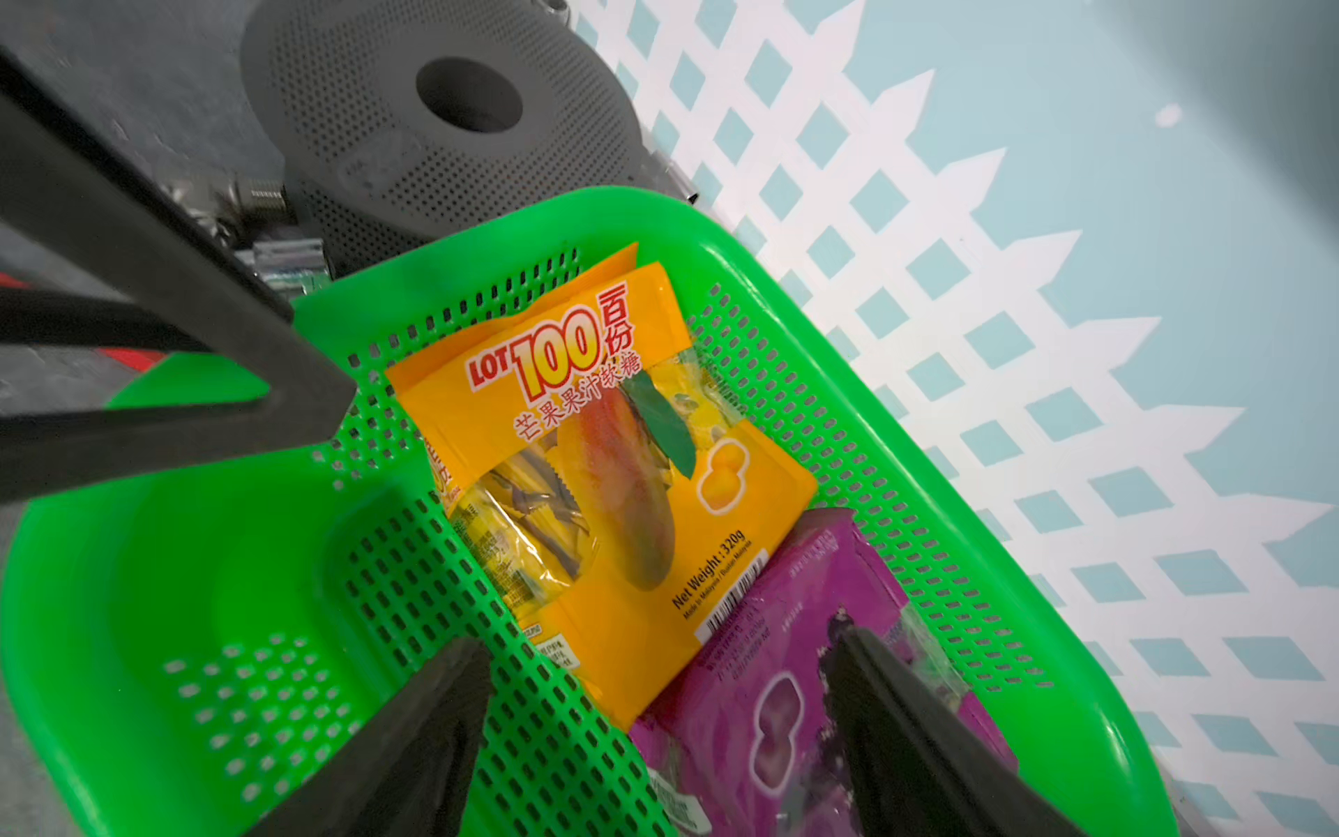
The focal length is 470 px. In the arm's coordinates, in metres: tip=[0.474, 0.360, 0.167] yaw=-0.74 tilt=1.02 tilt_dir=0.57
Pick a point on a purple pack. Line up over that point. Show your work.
Purple pack: at (736, 742)
Spot straight below the gripper: (565, 678)
Gap right in the picture ~ 0.067 m
Gap up in the picture ~ -0.020 m
Picture right, in the arm's axes = (cos(yaw), sin(yaw)) = (cos(-0.74), sin(-0.74)) = (0.738, -0.674)
Picture up, in the arm's axes = (-sin(yaw), cos(yaw)) = (0.674, 0.738)
Move = gap right * picture right + gap up * picture up = 0.067 * (0.738, -0.674) + (-0.020) * (0.674, 0.738) = (0.036, -0.060) m
Goal = tip + move = (0.474, 0.360) + (0.036, -0.060) = (0.510, 0.300) m
Distance to move = sqrt(0.036**2 + (-0.060)**2) = 0.070 m
Already lined up (within 0.02 m)? 0.070 >= 0.02, so no
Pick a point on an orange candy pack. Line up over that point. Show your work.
Orange candy pack: at (625, 503)
Spot straight below the gripper: (565, 678)
Gap right in the picture ~ 0.018 m
Gap up in the picture ~ 0.061 m
Picture right, in the arm's axes = (cos(yaw), sin(yaw)) = (cos(-0.74), sin(-0.74)) = (0.738, -0.674)
Picture up, in the arm's axes = (-sin(yaw), cos(yaw)) = (0.674, 0.738)
Move = gap right * picture right + gap up * picture up = 0.018 * (0.738, -0.674) + 0.061 * (0.674, 0.738) = (0.054, 0.033) m
Goal = tip + move = (0.474, 0.360) + (0.054, 0.033) = (0.528, 0.393) m
Distance to move = sqrt(0.054**2 + 0.033**2) = 0.063 m
Already lined up (within 0.02 m)? 0.063 >= 0.02, so no
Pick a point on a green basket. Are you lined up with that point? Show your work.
Green basket: at (150, 675)
Spot straight below the gripper: (565, 678)
Gap right in the picture ~ -0.118 m
Gap up in the picture ~ -0.001 m
Picture right, in the arm's axes = (cos(yaw), sin(yaw)) = (cos(-0.74), sin(-0.74)) = (0.738, -0.674)
Picture up, in the arm's axes = (-sin(yaw), cos(yaw)) = (0.674, 0.738)
Move = gap right * picture right + gap up * picture up = -0.118 * (0.738, -0.674) + (-0.001) * (0.674, 0.738) = (-0.088, 0.079) m
Goal = tip + move = (0.474, 0.360) + (-0.088, 0.079) = (0.386, 0.439) m
Distance to move = sqrt((-0.088)**2 + 0.079**2) = 0.118 m
Lined up (within 0.02 m)? 0.118 >= 0.02, so no
